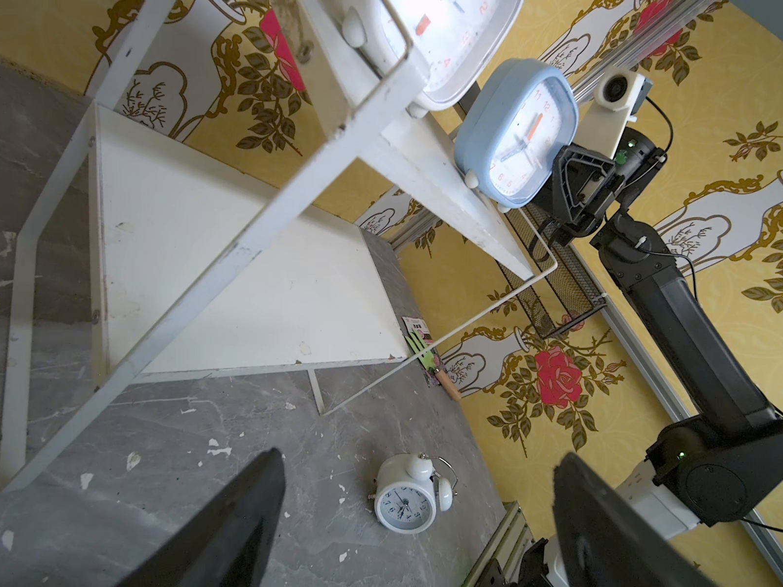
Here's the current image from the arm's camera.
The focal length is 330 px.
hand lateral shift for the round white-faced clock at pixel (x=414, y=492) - right 3 mm
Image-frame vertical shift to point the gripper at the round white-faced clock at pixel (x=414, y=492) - down
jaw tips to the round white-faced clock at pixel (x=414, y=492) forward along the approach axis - 204 mm
